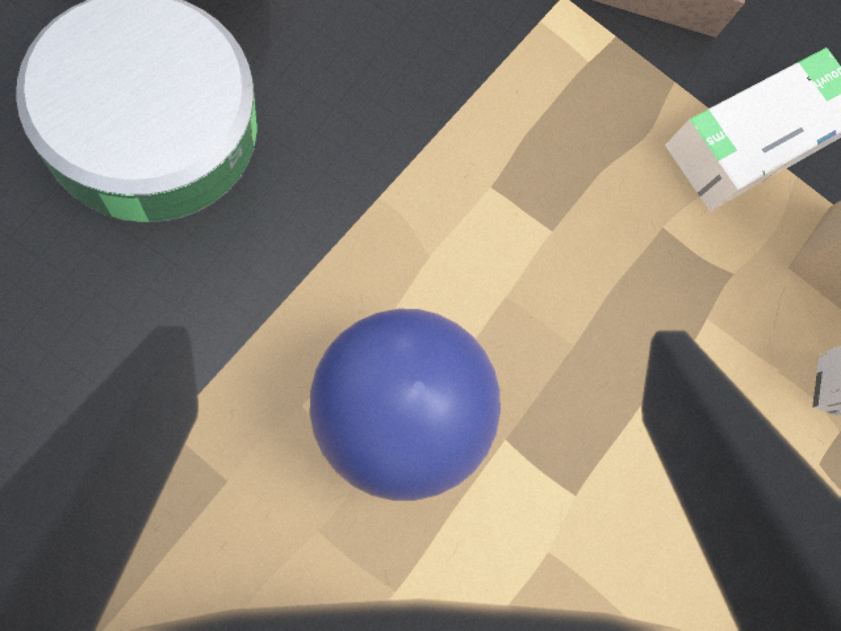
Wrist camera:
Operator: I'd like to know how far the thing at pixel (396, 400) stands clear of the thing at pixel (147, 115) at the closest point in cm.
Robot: 7.9 centimetres
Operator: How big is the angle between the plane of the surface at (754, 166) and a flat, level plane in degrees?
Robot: 0 degrees
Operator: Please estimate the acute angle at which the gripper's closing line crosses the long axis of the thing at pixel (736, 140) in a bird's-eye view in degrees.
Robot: 31 degrees
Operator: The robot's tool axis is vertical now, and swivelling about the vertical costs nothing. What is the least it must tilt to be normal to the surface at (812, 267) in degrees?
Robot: 90 degrees
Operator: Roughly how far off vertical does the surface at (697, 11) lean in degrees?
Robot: 0 degrees
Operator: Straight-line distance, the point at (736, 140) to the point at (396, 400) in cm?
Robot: 19.7 centimetres
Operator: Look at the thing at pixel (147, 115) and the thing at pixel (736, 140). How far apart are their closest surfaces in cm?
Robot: 18.1 centimetres
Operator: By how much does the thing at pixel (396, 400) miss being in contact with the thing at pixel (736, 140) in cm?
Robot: 13.6 centimetres
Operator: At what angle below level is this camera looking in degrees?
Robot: 73 degrees
